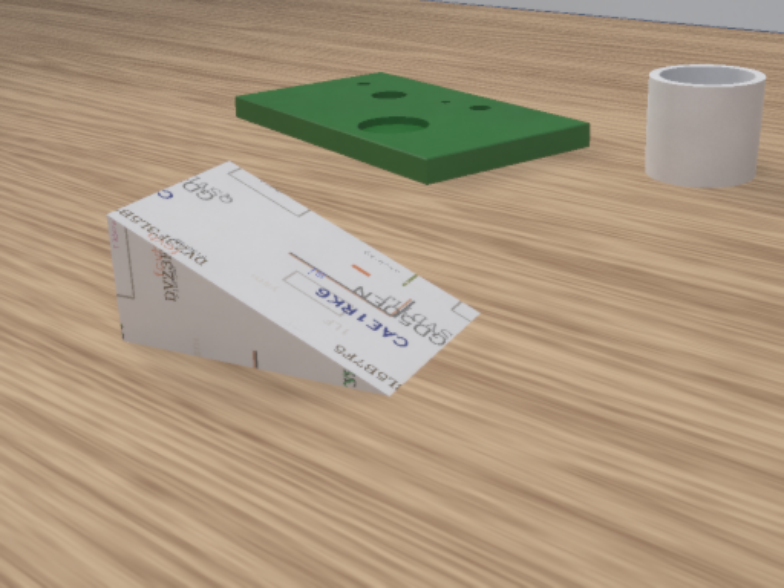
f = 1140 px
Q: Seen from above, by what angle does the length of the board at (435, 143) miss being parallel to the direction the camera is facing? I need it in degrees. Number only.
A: 35
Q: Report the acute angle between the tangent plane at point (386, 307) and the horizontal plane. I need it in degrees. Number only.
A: 24
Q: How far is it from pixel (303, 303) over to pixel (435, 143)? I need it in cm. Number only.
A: 16.5
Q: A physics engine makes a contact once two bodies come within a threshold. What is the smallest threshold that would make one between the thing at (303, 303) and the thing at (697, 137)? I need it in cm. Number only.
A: 13.3
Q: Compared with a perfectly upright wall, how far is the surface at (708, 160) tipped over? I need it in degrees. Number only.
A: 1
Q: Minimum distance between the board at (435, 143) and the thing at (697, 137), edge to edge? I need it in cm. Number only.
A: 3.2
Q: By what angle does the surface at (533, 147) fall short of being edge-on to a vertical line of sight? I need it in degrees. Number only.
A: 0
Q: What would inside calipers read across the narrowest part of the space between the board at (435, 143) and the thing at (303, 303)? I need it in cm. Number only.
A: 10.0
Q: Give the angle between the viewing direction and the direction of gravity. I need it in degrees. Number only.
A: 68
